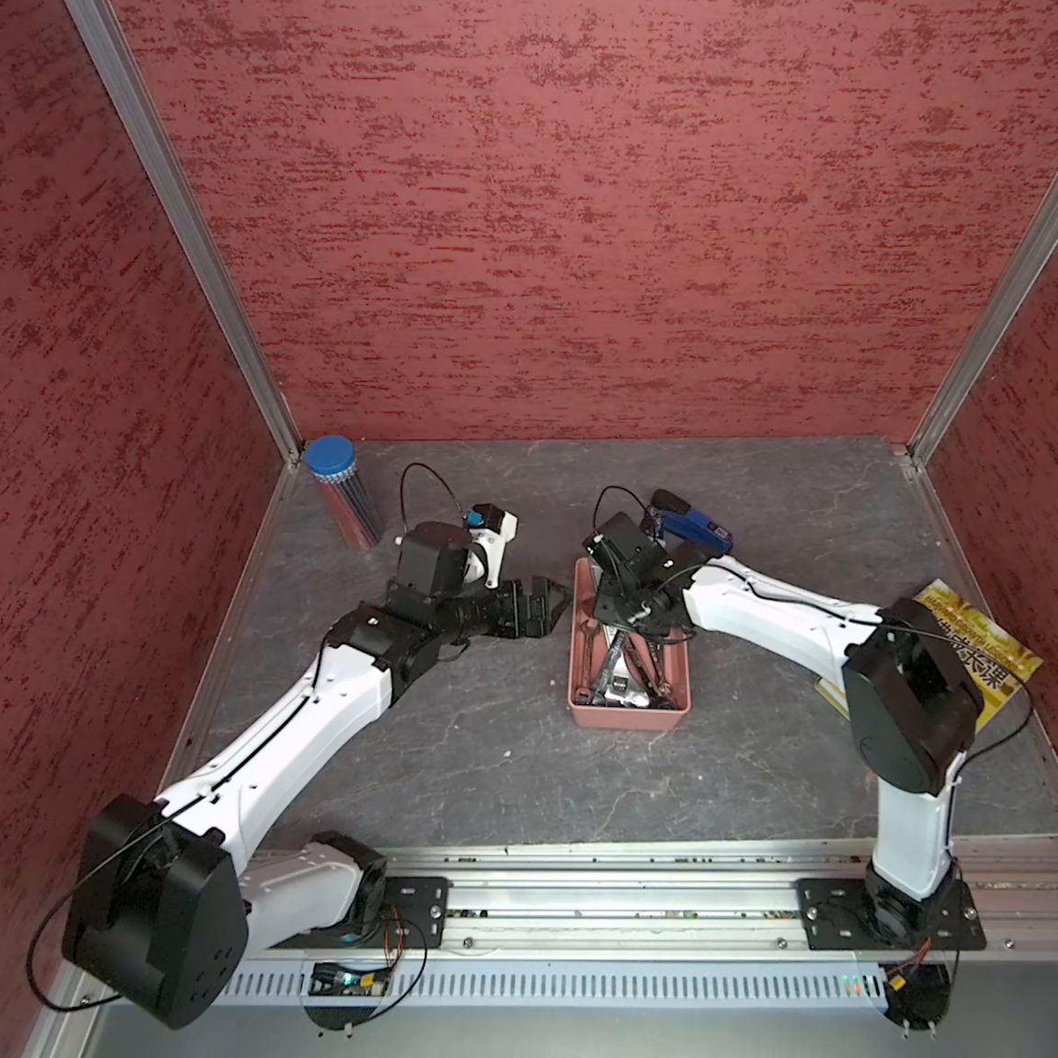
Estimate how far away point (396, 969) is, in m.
0.721
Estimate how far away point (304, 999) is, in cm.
70.9
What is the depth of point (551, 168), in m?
0.873
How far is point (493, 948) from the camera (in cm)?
73.5
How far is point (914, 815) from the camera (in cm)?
56.9
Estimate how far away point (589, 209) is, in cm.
91.6
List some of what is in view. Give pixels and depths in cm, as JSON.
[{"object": "blue capped pencil tube", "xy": [330, 460], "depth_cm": 93.7}]
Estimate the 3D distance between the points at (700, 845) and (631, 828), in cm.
8.7
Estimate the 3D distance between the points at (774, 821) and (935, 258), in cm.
83.1
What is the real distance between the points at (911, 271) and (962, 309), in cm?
12.8
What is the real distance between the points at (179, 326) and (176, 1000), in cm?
82.9
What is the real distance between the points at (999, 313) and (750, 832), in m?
0.860
